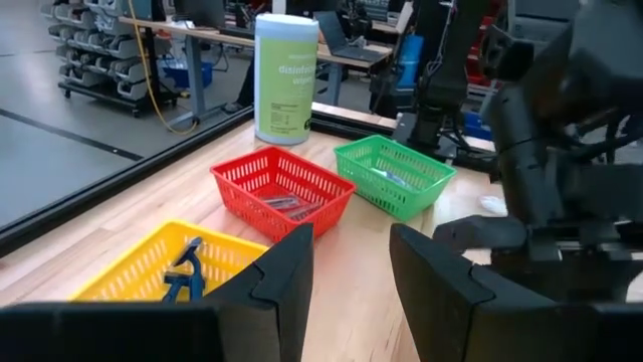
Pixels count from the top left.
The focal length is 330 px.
the yellow bin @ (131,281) horizontal side vs hand: left
fingertips to the yellow bin along approach axis (metres): 0.130
